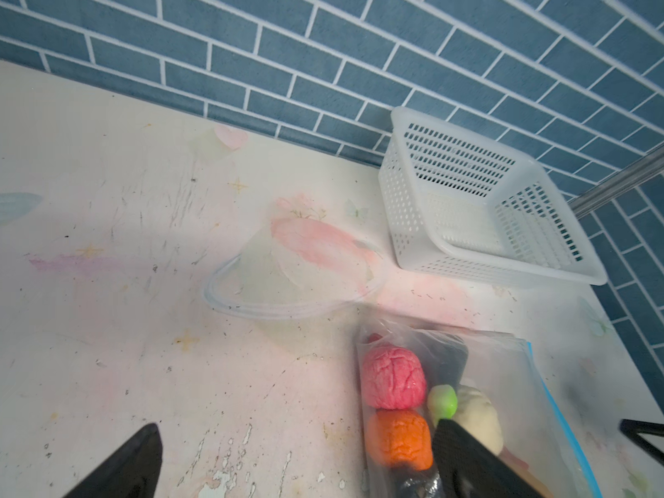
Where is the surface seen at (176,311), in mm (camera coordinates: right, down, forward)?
(-167, 63, 275)

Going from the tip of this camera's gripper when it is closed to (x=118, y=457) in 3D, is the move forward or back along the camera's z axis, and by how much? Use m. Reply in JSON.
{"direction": "back", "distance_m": 0.023}

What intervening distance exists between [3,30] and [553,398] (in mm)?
910

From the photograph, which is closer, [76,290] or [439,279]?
[76,290]

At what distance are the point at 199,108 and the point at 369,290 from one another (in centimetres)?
39.0

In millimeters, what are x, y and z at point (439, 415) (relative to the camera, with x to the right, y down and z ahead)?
(103, 153, 278)

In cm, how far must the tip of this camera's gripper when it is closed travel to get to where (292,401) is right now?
21.9

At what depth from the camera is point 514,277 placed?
0.481m

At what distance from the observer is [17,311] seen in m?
0.215

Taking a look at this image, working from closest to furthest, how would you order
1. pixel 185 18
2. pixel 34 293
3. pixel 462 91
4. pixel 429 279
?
pixel 34 293
pixel 185 18
pixel 429 279
pixel 462 91

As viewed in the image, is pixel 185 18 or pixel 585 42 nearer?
pixel 185 18

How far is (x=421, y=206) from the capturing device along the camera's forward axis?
1.216 ft

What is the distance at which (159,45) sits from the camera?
37.9 cm

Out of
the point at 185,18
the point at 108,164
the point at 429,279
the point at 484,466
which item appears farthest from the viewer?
the point at 429,279

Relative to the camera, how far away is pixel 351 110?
0.502m

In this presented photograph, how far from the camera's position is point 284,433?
0.265 meters

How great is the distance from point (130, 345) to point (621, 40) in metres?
0.744

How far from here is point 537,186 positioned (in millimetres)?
595

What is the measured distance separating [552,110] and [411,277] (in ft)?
1.265

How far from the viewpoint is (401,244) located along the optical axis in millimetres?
438

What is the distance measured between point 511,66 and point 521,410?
18.80 inches

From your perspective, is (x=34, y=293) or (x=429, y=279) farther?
(x=429, y=279)

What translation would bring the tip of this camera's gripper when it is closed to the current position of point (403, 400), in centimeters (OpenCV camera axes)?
(8.1, 8.2, 18.7)

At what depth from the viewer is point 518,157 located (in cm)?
59.8

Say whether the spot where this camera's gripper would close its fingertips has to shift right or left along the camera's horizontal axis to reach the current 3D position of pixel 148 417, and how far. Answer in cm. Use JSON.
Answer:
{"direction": "left", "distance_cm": 15.2}

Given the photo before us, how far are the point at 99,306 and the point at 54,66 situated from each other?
36.4 cm

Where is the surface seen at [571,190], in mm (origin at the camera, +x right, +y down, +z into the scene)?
(559, -125, 756)
